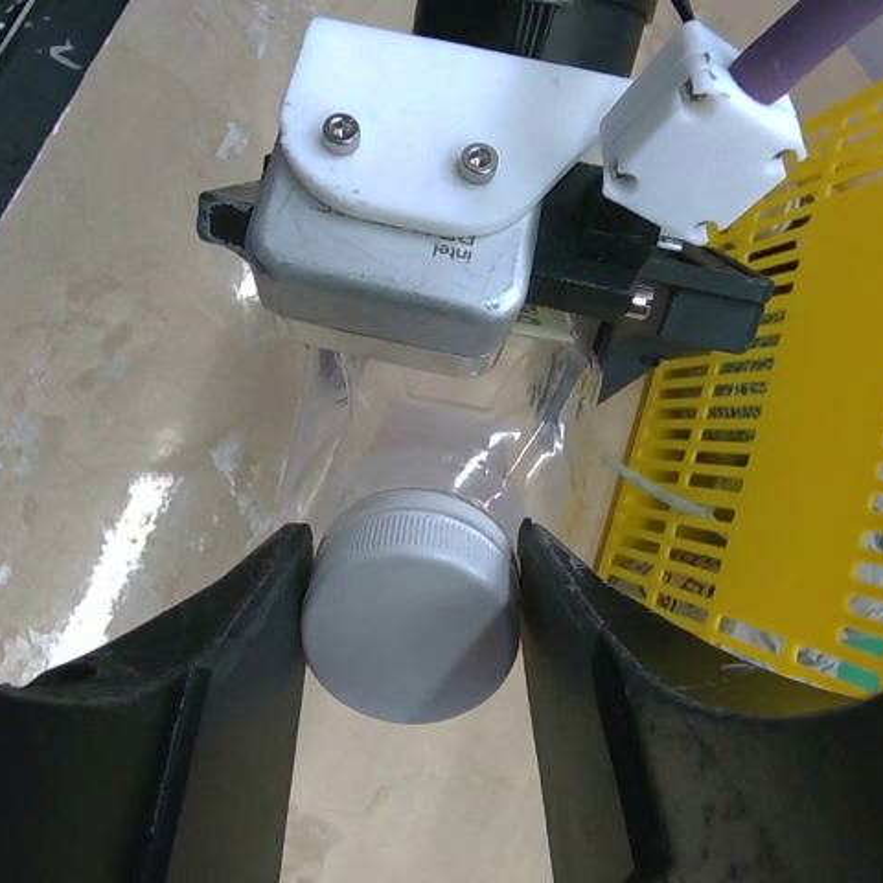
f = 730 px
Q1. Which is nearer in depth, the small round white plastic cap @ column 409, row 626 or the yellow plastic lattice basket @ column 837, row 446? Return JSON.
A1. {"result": "small round white plastic cap"}

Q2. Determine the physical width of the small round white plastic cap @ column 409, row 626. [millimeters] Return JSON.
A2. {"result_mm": 37}

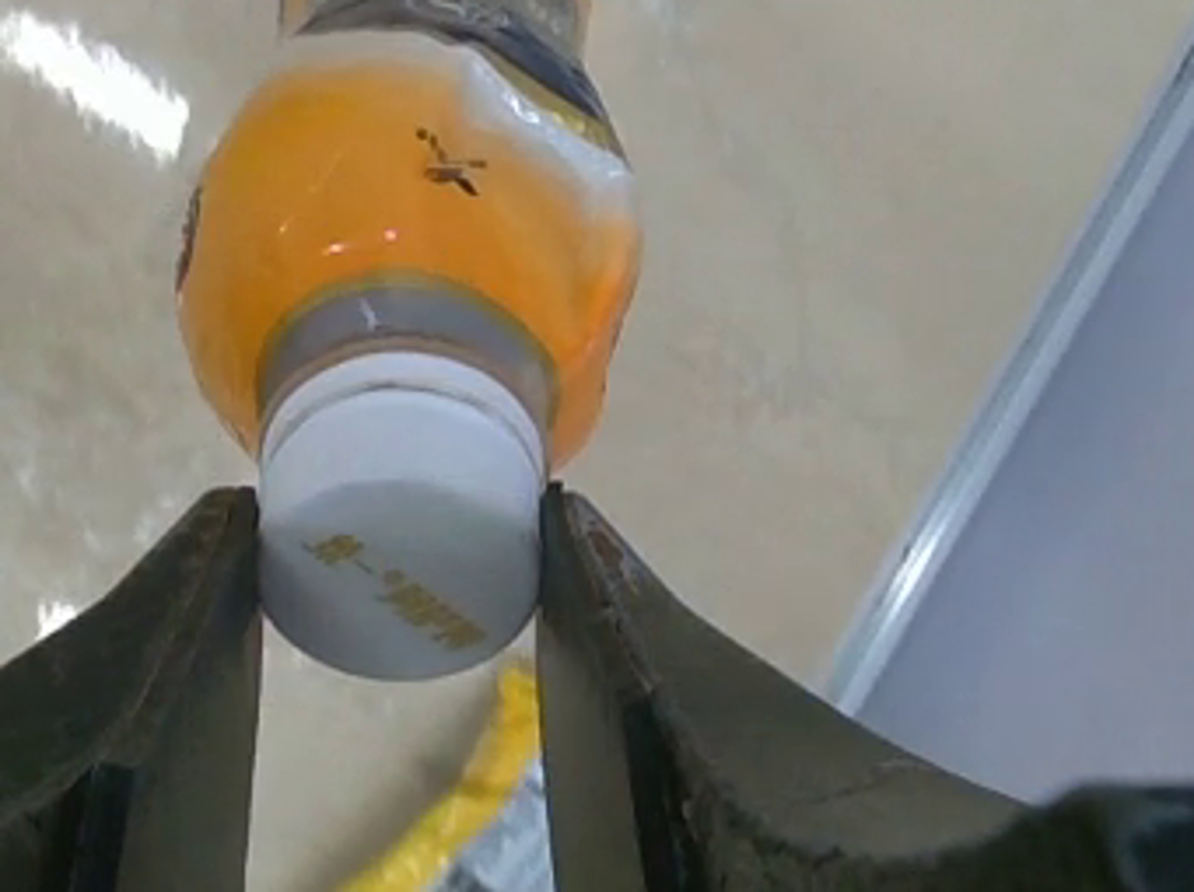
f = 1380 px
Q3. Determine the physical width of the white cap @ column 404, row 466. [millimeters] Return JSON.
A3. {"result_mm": 27}

